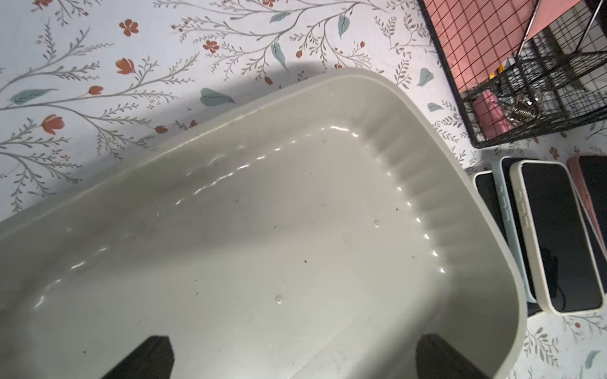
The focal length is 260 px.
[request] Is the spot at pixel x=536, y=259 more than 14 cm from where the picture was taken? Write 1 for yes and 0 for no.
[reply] 1
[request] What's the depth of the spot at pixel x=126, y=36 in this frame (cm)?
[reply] Around 23.9 cm
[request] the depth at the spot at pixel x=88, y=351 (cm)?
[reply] Around 16.5 cm
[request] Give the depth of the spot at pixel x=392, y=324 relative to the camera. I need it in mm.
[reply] Around 235 mm
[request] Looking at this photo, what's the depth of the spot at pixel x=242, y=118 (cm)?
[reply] Around 18.3 cm
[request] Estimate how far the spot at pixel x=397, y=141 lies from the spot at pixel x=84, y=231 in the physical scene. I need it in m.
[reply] Around 0.258 m
